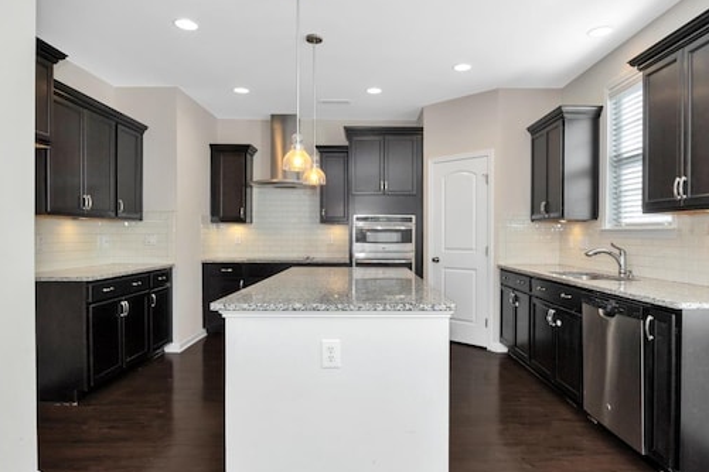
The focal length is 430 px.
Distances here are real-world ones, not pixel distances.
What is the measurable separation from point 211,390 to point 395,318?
2130mm

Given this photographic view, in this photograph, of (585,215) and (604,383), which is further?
(585,215)

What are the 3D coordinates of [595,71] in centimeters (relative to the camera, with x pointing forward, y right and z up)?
(379, 218, 149)

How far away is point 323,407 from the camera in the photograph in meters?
1.92

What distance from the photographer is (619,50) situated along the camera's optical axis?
344 centimetres

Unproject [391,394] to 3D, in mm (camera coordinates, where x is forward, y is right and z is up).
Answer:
(1912, 168, -717)

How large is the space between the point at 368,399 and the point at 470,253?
3020 millimetres

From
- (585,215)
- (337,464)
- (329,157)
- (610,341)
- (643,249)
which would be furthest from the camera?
(329,157)

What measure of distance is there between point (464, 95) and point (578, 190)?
5.48 ft

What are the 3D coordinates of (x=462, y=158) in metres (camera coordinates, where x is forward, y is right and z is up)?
(4.71, 1.20, 0.85)

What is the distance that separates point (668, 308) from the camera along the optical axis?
1.98 metres

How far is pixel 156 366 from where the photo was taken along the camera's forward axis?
158 inches

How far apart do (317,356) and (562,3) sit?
2726 mm

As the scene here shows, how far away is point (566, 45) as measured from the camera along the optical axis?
135 inches

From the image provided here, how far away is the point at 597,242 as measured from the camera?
3729 mm

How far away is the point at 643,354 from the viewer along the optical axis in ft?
7.05

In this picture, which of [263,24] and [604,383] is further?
[263,24]

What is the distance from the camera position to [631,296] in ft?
7.29

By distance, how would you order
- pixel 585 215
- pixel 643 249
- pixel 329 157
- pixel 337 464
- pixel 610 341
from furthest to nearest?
1. pixel 329 157
2. pixel 585 215
3. pixel 643 249
4. pixel 610 341
5. pixel 337 464

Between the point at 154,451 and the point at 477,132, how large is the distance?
403cm

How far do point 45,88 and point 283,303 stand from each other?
2.19 metres

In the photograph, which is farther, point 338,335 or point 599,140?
point 599,140

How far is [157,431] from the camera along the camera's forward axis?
2.70 meters
